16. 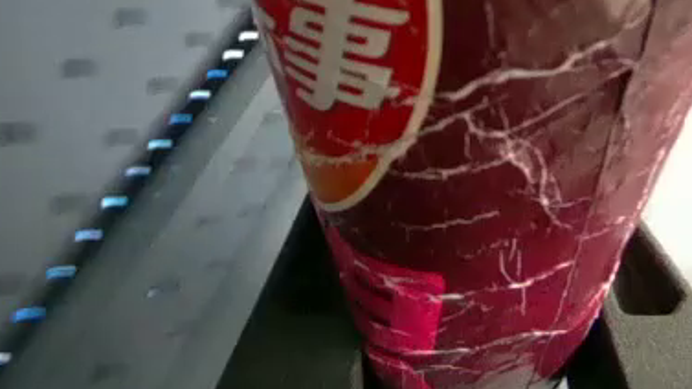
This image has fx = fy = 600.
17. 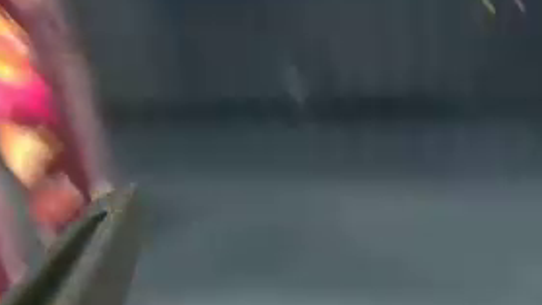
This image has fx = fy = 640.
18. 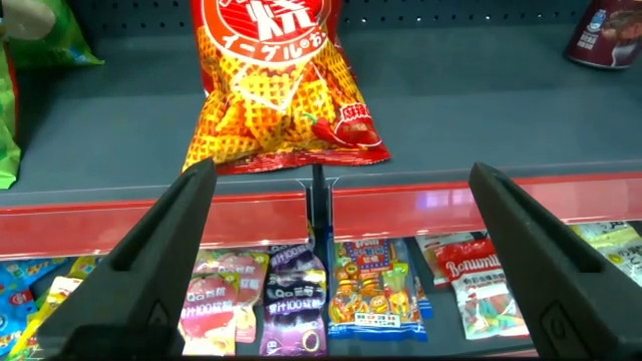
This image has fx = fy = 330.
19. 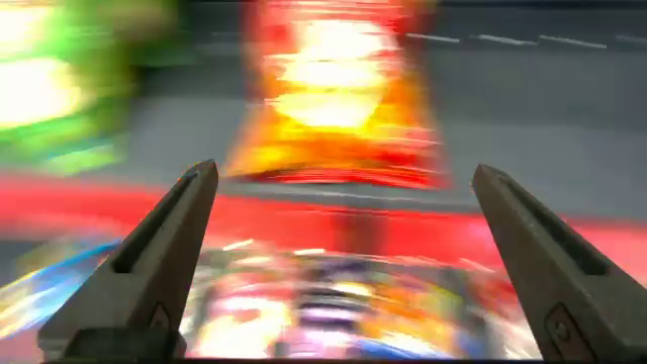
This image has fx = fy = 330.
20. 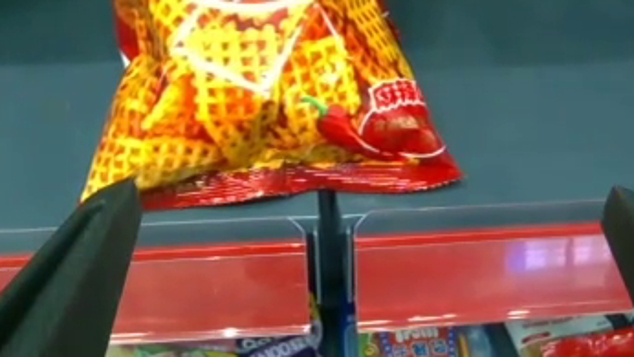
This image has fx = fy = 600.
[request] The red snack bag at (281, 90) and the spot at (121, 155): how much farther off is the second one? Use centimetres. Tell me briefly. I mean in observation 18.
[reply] 5.3 centimeters, approximately.
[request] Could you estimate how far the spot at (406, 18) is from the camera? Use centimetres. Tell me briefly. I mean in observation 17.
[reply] Close to 47.2 centimeters.
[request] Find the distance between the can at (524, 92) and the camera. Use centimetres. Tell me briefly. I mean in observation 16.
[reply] The can at (524, 92) sits about 4.4 centimeters away.
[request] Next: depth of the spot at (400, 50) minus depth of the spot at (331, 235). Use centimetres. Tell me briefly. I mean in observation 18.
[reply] 13.8 centimeters more distance.
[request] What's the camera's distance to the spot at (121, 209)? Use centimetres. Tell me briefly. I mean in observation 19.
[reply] Close to 27.0 centimeters.
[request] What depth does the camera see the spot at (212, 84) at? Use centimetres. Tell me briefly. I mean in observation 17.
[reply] 54.2 centimeters.
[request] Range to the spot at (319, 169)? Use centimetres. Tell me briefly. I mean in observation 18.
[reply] Roughly 24.5 centimeters from the viewpoint.
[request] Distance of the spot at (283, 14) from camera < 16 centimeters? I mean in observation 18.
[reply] Nope.
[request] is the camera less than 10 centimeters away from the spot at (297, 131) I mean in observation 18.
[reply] Nope.
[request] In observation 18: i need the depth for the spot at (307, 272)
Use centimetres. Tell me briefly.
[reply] Approximately 58.9 centimeters.
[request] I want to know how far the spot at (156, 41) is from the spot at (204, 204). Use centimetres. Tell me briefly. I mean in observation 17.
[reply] approx 14.2 centimeters
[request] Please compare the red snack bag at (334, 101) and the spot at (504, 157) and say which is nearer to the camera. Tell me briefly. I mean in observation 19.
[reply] The red snack bag at (334, 101), it seems.
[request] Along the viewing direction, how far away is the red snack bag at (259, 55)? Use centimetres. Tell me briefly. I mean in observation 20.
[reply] Maybe 21.4 centimeters.
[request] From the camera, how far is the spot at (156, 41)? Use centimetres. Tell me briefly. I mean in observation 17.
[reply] Depth: 54.3 centimeters.
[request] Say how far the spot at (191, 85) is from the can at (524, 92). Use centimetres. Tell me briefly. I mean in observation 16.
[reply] Close to 17.8 centimeters.
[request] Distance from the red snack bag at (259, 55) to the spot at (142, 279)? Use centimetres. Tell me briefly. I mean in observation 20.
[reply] They're about 9.4 centimeters apart.
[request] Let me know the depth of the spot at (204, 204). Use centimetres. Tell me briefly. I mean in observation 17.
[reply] Looks like 50.0 centimeters.
